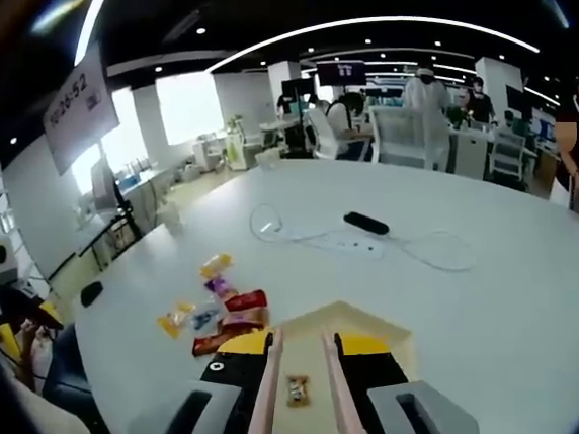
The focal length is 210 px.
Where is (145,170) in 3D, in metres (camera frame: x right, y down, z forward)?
(-2.929, -0.993, 3.573)

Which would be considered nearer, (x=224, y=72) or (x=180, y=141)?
(x=180, y=141)

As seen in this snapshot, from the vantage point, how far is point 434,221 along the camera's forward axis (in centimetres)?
44.9

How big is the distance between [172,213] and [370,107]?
1.412m

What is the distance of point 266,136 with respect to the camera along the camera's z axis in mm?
3719

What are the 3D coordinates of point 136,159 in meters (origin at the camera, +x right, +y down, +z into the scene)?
(-3.169, -1.246, 3.489)

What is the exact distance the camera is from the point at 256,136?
3649 millimetres

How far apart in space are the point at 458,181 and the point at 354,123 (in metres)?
1.445

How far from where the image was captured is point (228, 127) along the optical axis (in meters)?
3.830

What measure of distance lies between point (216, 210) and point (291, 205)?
10.65 inches

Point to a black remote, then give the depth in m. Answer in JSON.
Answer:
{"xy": [366, 223], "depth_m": 0.473}

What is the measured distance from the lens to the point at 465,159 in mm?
1809

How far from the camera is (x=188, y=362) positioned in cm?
25.0

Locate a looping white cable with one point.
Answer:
(422,249)

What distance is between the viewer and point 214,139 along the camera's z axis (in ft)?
13.967

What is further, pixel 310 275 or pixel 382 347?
pixel 310 275

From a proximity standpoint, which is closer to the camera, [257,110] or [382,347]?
[382,347]

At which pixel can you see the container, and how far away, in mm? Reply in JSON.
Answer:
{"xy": [378, 332], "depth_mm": 240}

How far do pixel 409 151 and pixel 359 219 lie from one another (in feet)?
4.031

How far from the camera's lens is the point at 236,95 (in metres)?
5.104

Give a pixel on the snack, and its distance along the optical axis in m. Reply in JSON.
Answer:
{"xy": [299, 391], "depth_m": 0.198}
